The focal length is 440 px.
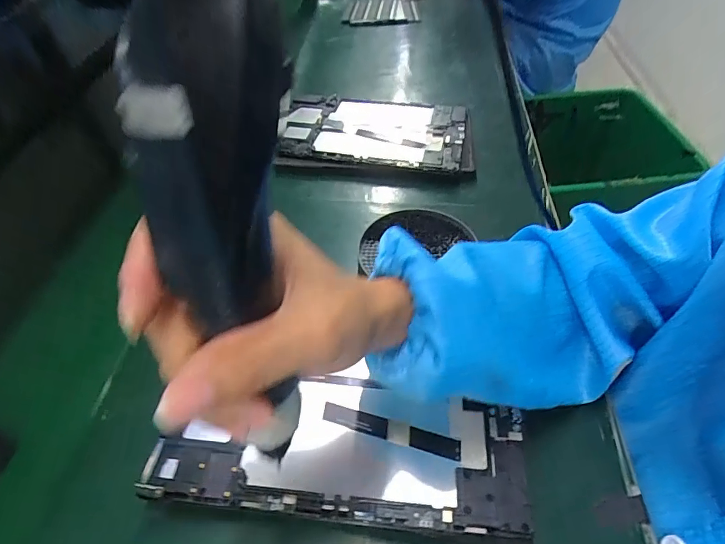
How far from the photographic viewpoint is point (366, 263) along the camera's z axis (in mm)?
418

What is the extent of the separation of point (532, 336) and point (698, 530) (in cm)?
15.5

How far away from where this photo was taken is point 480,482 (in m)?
0.267

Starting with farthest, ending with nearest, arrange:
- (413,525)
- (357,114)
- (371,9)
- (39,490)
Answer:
(371,9) → (357,114) → (39,490) → (413,525)

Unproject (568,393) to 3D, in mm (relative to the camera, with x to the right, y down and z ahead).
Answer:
(144, 85, 301)

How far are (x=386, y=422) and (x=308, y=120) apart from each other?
42.5 cm

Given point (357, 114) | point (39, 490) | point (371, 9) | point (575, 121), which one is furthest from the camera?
point (575, 121)

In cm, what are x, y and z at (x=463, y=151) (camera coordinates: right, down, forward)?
(11.9, -14.3, 51.5)

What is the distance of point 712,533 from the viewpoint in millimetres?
250

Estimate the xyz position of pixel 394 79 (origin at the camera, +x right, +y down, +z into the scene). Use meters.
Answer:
(0.049, -0.294, 0.665)

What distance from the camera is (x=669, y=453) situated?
295 mm

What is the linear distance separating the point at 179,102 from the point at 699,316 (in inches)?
11.71

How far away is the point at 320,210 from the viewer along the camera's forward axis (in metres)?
0.492

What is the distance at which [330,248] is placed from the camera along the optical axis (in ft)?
1.623

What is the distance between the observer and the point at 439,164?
502 mm

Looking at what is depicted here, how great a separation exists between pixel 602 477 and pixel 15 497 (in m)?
0.419

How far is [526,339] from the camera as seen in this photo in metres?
0.270

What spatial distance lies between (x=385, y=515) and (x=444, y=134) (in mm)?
430

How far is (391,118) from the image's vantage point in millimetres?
554

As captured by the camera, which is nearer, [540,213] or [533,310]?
[533,310]

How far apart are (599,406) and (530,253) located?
0.129 meters

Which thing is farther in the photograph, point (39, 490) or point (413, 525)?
point (39, 490)

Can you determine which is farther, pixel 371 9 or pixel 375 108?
pixel 371 9
